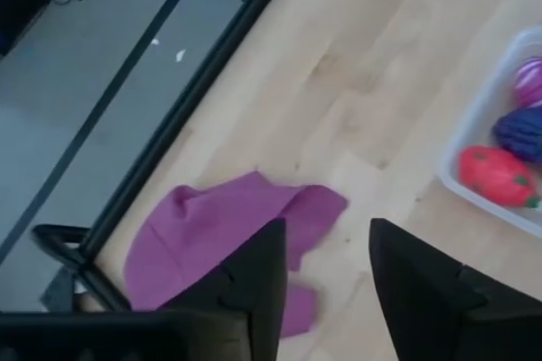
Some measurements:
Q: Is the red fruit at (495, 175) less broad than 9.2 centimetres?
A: yes
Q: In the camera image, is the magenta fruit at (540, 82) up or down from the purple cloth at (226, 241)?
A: up
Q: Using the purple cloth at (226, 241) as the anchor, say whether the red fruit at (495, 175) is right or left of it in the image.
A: right
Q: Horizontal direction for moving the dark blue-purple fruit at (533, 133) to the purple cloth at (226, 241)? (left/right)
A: left
